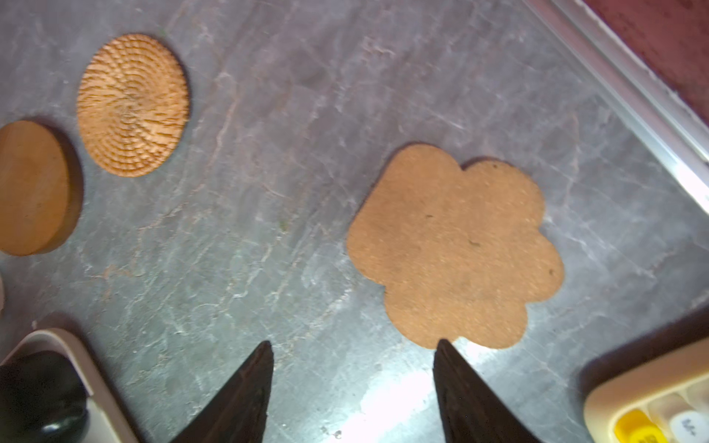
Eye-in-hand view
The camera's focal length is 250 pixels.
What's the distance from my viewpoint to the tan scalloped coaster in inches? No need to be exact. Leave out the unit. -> 6
